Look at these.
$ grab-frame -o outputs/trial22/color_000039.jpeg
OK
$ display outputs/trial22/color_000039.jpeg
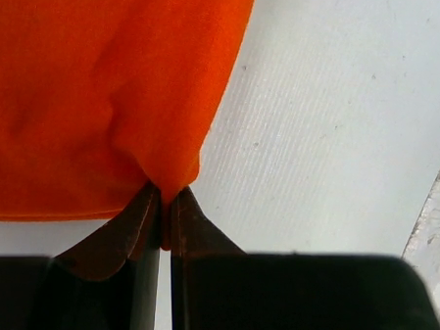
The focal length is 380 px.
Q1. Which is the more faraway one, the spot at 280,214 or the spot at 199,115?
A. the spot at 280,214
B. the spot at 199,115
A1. A

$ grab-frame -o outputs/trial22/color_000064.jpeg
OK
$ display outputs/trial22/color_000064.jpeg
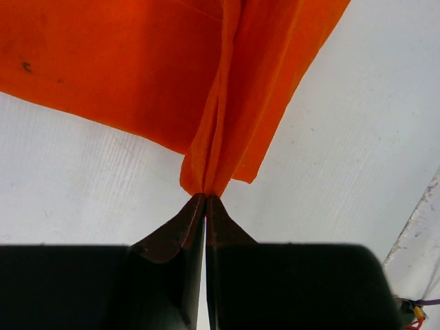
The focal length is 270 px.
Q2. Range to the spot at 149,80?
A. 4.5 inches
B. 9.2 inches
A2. B

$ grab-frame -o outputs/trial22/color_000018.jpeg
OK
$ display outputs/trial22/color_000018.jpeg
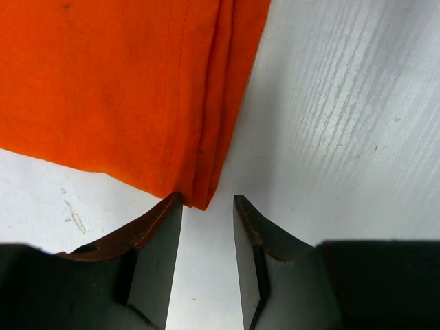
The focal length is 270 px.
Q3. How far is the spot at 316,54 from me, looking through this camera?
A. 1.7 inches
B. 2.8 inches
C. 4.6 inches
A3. C

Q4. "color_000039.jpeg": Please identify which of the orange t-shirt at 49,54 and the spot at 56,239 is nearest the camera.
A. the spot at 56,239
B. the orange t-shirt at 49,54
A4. B

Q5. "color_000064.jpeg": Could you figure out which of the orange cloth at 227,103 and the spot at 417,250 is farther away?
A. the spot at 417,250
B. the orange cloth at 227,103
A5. A

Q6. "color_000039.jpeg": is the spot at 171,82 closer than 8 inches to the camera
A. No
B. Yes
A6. B

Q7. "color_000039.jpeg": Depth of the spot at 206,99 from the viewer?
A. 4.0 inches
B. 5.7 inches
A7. B

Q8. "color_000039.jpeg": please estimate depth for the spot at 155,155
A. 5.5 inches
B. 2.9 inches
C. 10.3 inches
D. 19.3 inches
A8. A

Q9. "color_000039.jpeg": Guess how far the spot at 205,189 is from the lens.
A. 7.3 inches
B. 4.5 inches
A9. A

